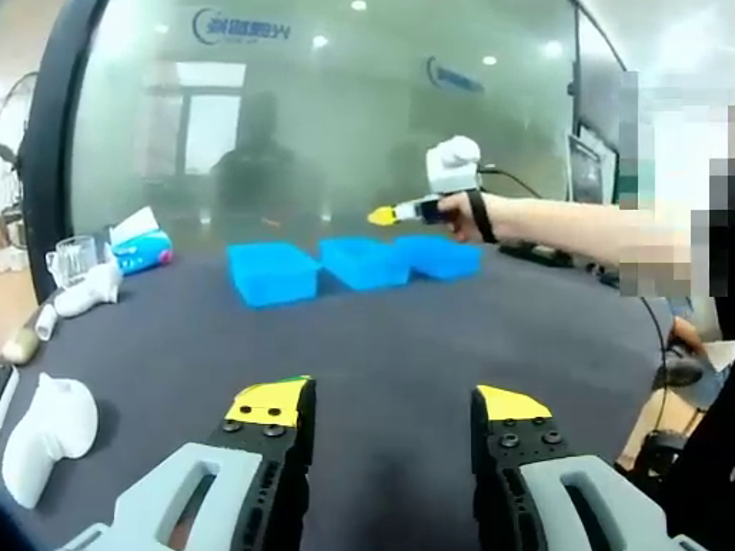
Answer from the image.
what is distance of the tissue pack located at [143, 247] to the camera The tissue pack located at [143, 247] sits 45.6 centimeters from the camera.
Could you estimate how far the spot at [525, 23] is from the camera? The spot at [525, 23] lies at roughly 79.1 centimeters from the camera.
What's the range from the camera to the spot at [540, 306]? The spot at [540, 306] lies at roughly 45.6 centimeters from the camera.
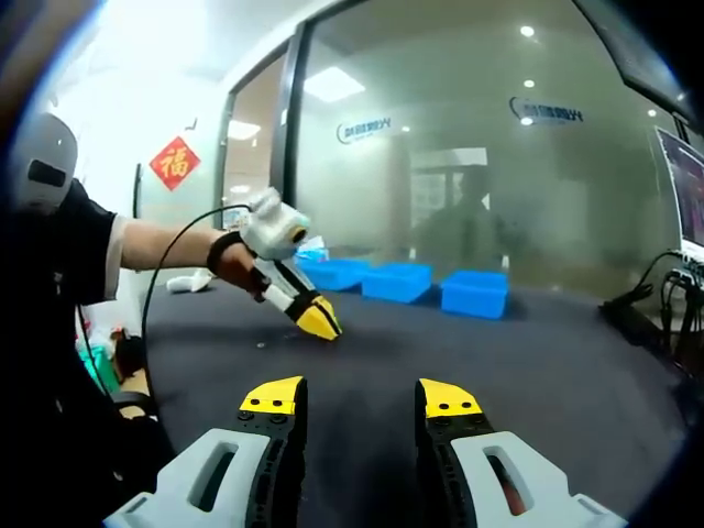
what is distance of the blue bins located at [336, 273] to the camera The blue bins located at [336, 273] sits 51.8 centimeters from the camera.
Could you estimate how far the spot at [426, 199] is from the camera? The spot at [426, 199] lies at roughly 66.7 centimeters from the camera.
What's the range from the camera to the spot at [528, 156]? The spot at [528, 156] lies at roughly 46.2 centimeters from the camera.
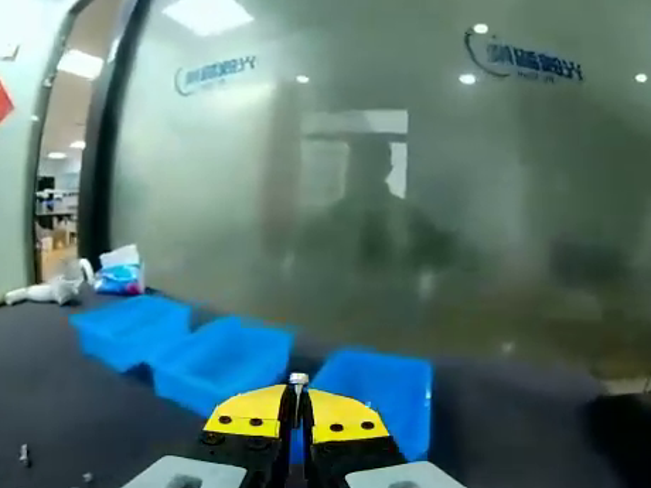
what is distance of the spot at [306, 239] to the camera The spot at [306, 239] sits 52.5 centimeters from the camera.
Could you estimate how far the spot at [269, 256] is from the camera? The spot at [269, 256] lies at roughly 55.2 centimeters from the camera.
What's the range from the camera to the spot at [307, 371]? The spot at [307, 371] lies at roughly 39.0 centimeters from the camera.
